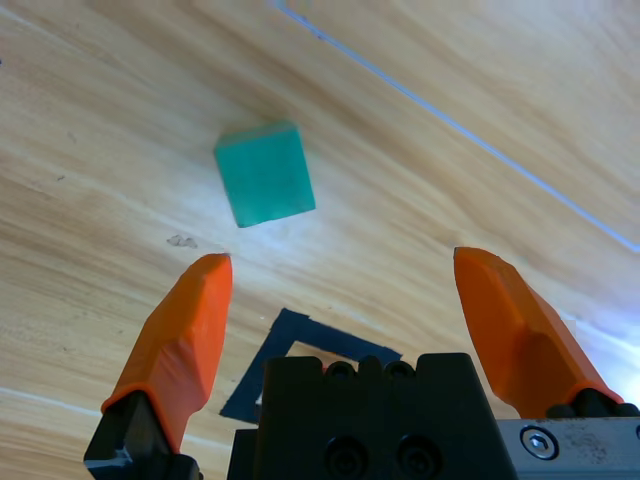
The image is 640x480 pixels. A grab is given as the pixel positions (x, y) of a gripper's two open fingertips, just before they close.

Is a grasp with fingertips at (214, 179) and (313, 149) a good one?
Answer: Yes

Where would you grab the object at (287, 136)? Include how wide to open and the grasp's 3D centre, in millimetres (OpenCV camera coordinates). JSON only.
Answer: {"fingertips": [[208, 180], [320, 152]], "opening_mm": 63, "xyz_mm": [-30, -42, 214]}

